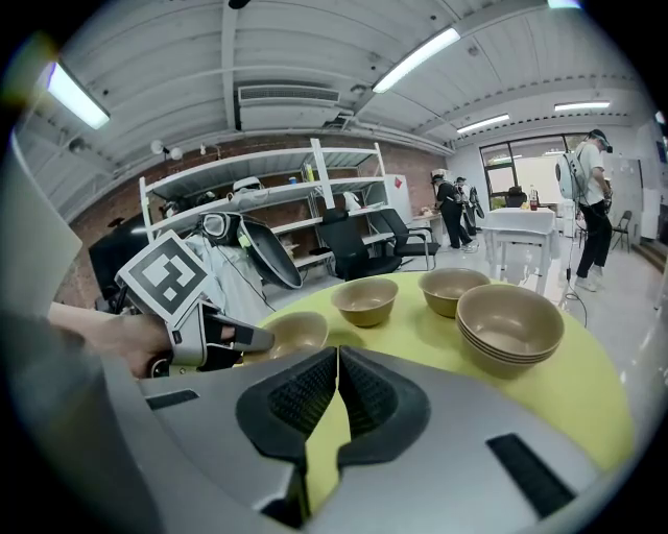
Question: How far off is pixel [280, 159] from whoever took this picture? Give it in metres. Leave out the unit.
Answer: 1.58

Question: How far off is pixel [386, 161] from whoever took this picture? Give it in metres. Leave out the unit.
Answer: 2.94

Question: How far off is pixel [437, 161] from whoever took this picture? Give it in metres. Leave out the unit.
Answer: 3.85

Question: How far off is pixel [416, 282] from whoever took this picture? Give it in metres. Leave out the unit.
Answer: 0.36

Question: How far off is pixel [418, 128] from whoever took this picture? Give it in metres. Leave out the unit.
Answer: 2.85

